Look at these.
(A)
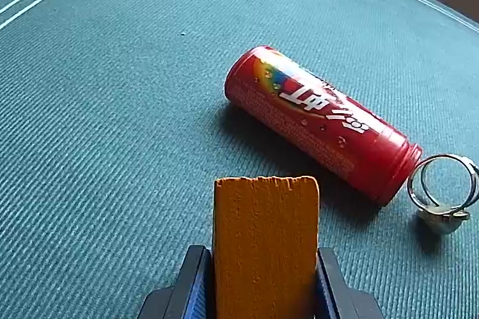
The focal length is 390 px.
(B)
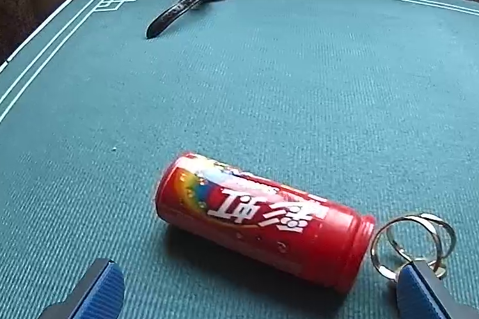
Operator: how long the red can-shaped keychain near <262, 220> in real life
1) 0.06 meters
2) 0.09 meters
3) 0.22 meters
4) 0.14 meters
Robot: 2
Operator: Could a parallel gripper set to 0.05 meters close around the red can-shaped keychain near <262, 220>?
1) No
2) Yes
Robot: 2
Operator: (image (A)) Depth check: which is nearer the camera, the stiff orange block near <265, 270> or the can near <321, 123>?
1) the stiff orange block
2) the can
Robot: 1
